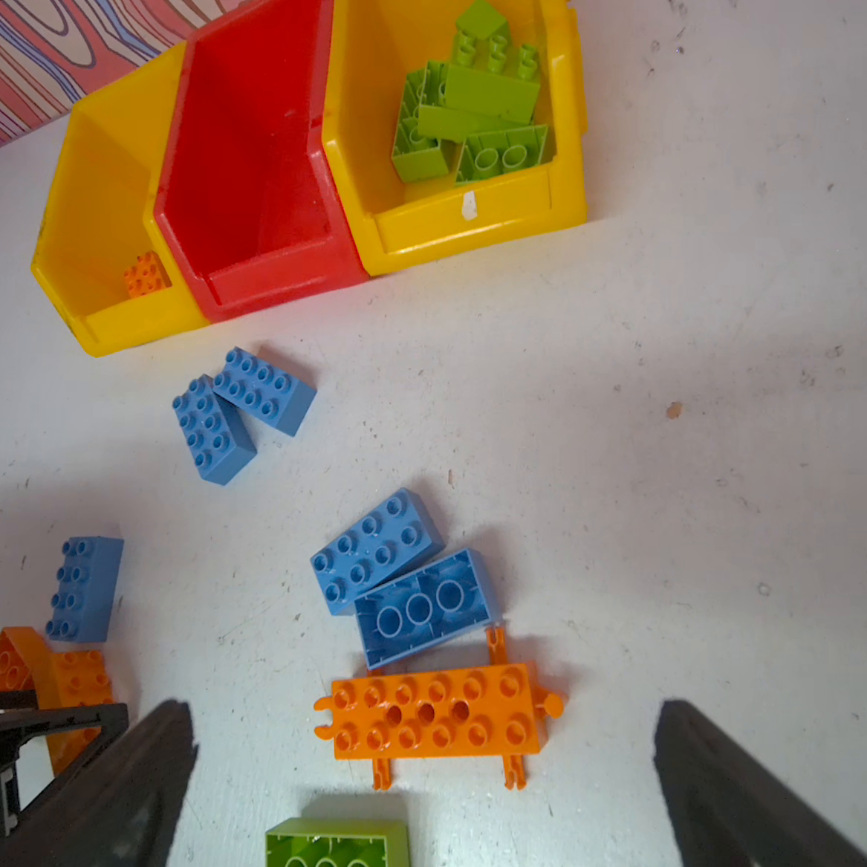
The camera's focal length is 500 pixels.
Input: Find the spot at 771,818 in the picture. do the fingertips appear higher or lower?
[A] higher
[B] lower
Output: [A]
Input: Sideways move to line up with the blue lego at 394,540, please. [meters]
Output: 0.017 m left
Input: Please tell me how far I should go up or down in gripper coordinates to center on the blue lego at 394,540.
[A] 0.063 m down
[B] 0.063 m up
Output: [A]
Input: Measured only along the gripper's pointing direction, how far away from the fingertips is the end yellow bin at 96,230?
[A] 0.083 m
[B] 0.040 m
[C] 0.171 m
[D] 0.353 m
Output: [D]
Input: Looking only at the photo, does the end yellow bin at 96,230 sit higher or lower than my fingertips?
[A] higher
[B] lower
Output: [A]
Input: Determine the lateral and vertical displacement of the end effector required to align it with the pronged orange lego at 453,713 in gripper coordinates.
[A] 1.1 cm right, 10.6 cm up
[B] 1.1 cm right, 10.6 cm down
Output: [B]
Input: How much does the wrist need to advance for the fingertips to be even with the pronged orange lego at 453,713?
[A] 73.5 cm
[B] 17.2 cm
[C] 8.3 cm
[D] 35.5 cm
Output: [C]
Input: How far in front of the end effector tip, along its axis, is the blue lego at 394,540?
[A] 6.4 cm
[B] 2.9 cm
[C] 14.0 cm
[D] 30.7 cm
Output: [C]
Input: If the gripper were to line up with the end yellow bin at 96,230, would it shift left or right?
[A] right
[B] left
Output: [B]
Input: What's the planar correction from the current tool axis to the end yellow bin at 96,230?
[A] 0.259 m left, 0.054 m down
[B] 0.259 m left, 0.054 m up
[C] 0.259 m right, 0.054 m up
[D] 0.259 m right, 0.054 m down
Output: [B]
